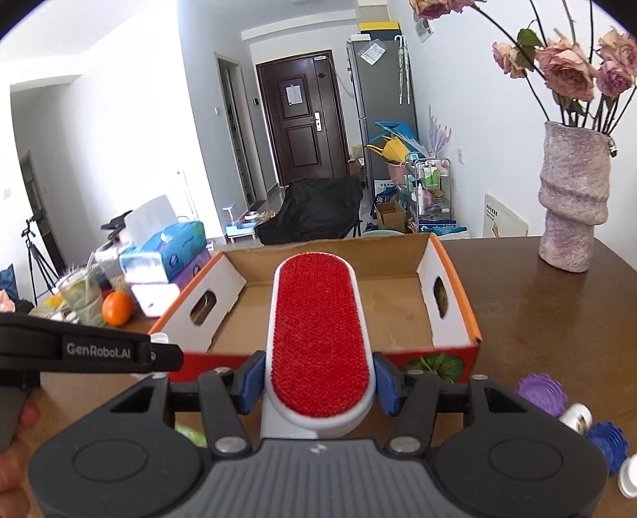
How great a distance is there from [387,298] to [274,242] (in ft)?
4.04

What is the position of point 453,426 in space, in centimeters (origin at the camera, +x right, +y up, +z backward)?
(11.6, -12.1, -21.9)

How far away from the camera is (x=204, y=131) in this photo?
2.37 m

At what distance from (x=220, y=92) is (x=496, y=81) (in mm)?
2905

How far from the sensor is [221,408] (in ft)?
0.23

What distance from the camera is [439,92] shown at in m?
1.57

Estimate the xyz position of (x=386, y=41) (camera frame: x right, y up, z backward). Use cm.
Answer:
(62.2, 229.6, -199.5)

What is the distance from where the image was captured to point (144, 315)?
461 millimetres

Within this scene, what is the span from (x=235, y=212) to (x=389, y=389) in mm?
3196

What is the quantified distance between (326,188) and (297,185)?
0.19 meters

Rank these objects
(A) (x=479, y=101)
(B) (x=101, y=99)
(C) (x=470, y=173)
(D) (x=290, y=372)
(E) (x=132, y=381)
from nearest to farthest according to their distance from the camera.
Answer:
1. (D) (x=290, y=372)
2. (E) (x=132, y=381)
3. (A) (x=479, y=101)
4. (C) (x=470, y=173)
5. (B) (x=101, y=99)

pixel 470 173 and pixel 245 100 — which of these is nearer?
pixel 470 173

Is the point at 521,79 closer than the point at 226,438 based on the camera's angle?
No

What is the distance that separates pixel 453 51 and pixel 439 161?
73.8cm

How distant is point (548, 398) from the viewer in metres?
0.19

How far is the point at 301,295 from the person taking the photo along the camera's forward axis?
0.15 meters

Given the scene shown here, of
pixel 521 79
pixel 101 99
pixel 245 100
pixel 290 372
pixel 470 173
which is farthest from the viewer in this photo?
pixel 245 100

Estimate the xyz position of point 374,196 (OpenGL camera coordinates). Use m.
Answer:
(0.529, 0.892, -2.782)

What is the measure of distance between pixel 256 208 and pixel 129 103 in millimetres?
2062

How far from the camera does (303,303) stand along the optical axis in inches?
5.92

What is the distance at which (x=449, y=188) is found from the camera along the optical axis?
173.5 centimetres

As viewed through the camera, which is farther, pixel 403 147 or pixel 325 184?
pixel 403 147

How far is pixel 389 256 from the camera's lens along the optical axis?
418 mm
